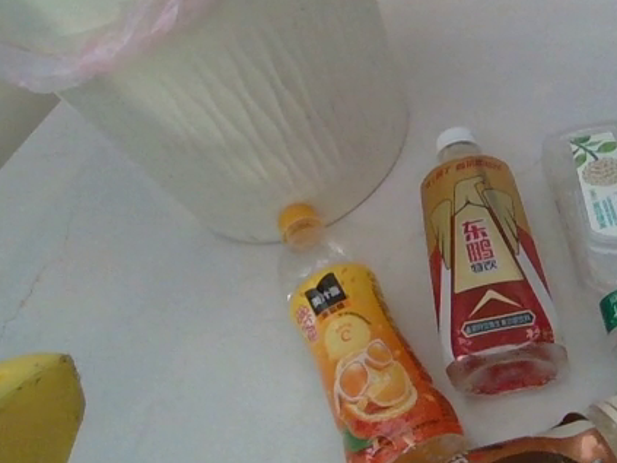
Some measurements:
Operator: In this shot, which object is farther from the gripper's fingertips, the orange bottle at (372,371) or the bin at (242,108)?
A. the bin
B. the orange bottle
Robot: A
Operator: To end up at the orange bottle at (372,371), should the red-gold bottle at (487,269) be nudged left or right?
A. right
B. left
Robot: B
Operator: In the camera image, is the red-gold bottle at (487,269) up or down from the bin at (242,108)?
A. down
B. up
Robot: A
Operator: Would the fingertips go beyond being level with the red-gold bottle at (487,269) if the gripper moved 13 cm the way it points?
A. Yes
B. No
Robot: B
